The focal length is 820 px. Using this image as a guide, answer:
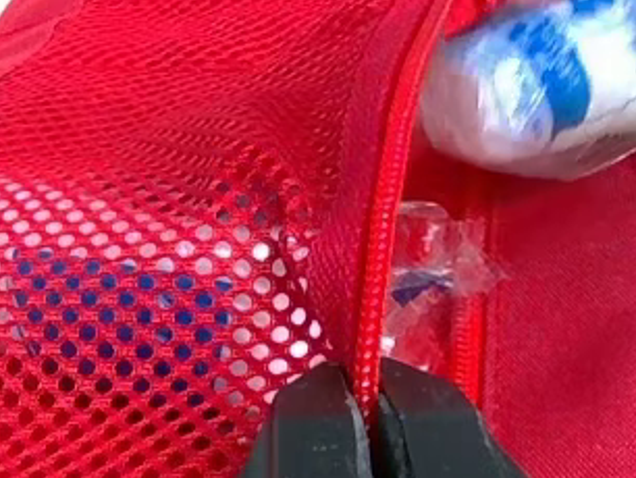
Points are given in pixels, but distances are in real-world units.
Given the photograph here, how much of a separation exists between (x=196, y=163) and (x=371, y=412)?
0.244 ft

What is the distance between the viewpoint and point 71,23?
0.673ft

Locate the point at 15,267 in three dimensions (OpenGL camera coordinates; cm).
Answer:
(-4.8, -0.4, -12.8)

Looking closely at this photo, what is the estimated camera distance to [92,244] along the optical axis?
5.01 inches

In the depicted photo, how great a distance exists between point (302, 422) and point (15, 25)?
7.75 inches

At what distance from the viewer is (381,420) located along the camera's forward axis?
0.075 meters

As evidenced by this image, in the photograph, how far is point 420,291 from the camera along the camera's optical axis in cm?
15.0

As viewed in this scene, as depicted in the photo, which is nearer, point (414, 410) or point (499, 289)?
point (414, 410)

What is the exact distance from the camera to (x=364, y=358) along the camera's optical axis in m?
0.087

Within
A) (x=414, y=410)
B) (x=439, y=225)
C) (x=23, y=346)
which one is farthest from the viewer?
(x=439, y=225)

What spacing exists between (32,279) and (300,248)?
0.042m

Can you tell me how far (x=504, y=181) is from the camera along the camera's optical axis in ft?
0.605

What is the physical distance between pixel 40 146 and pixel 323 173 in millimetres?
60

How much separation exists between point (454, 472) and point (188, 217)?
73 mm

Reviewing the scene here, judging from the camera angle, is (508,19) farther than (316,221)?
Yes

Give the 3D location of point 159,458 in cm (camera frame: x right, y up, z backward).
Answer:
(-2.1, -2.9, -10.4)

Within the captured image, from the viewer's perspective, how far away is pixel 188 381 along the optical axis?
11.1 centimetres

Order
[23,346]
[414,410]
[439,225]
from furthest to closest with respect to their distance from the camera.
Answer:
[439,225] > [23,346] > [414,410]

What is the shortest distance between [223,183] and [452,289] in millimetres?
49

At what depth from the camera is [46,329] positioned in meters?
0.119

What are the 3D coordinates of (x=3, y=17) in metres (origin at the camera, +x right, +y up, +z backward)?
(-0.095, 0.067, -0.249)

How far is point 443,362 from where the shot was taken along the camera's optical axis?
138 mm
